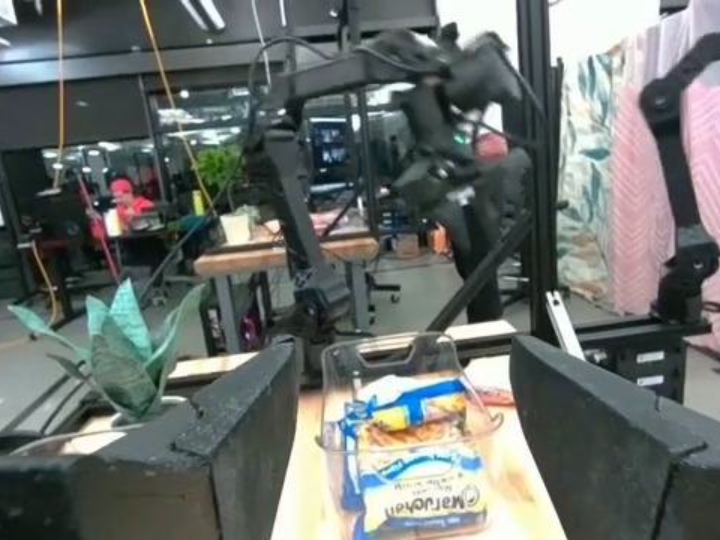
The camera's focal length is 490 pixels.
**Question:** How far is the spot at (120,131) from where the picture was taken?
**Answer:** Approx. 4.44 metres.

**Question:** Guess how far the spot at (426,207) is from the lens.
**Answer:** Approx. 0.59 metres.

**Question:** How far away does the green potted plant at pixel (116,353) sit from the point where this was shot?
**Answer:** Approx. 0.52 metres.

